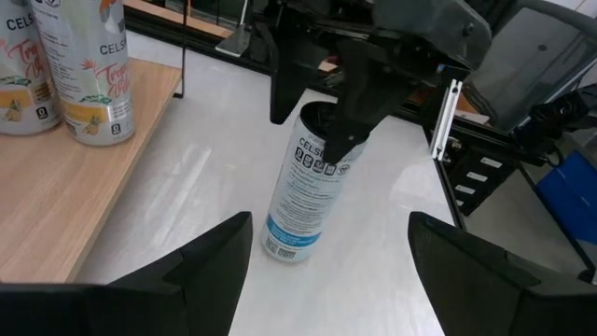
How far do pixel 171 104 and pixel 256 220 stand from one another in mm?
234

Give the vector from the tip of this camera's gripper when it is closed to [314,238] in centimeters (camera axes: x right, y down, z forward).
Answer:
(0.2, 4.3, 17.1)

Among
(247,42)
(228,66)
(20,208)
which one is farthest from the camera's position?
(247,42)

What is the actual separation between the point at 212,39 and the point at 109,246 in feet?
1.566

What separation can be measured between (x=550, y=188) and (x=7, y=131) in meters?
2.742

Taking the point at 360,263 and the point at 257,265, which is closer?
the point at 257,265

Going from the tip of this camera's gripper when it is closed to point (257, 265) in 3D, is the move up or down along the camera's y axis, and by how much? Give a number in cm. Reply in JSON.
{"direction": "down", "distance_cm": 7.2}

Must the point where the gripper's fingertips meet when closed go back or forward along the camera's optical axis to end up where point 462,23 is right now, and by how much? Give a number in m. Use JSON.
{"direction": "forward", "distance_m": 0.019}

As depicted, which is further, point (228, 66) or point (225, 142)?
point (228, 66)

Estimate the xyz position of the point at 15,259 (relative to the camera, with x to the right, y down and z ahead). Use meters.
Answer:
(-0.187, 0.057, 0.196)

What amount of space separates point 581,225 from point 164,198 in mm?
2431

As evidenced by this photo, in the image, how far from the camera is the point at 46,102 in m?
0.261

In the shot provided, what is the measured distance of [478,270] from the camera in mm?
70

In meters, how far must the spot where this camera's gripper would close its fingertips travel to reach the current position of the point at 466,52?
0.103

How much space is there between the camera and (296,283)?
288mm

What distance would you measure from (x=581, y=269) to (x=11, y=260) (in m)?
2.324

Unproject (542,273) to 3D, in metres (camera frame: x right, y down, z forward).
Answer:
(0.051, 0.021, 0.063)

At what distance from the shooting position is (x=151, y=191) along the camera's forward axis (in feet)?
1.045

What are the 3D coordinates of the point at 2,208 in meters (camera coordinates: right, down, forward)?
(-0.217, 0.027, 0.217)

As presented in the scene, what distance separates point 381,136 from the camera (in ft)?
1.754

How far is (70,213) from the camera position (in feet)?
0.750

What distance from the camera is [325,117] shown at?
0.227m

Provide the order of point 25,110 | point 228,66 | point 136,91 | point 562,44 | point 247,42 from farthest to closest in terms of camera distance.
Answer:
point 562,44 > point 247,42 > point 228,66 > point 136,91 > point 25,110

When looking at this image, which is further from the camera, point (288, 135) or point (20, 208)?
point (288, 135)

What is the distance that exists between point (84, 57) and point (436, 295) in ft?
0.915

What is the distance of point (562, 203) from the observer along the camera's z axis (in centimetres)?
198.5

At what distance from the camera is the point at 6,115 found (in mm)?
245
